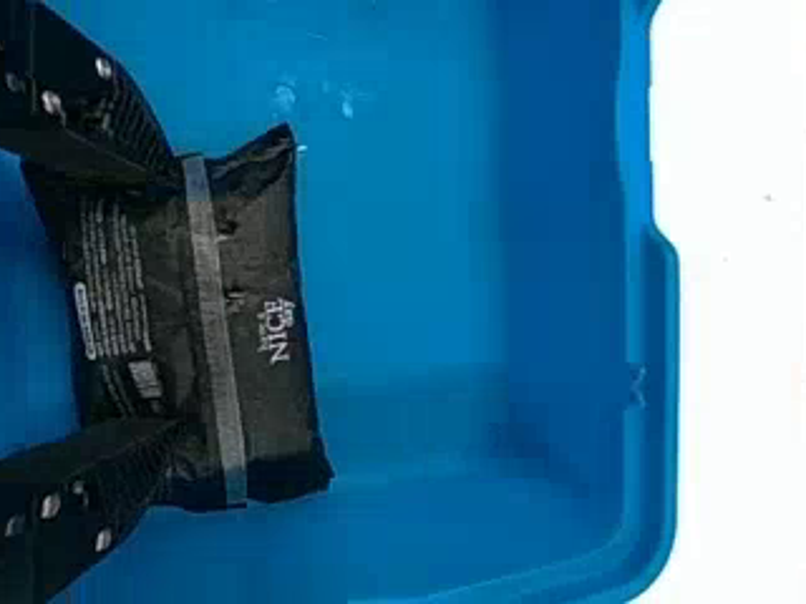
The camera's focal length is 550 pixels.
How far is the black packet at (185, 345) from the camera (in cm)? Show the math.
Physical size ≈ 11.1 cm
Edges: (162, 178), (208, 510)
Apparent size = √((208 − 162)² + (510 − 178)²) = 335 px
Distance = focal length × physical size ÷ apparent size = 550 × 11.1 ÷ 335 = 18.2 cm
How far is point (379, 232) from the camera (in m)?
0.225
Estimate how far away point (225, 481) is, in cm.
18.2
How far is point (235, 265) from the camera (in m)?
0.179
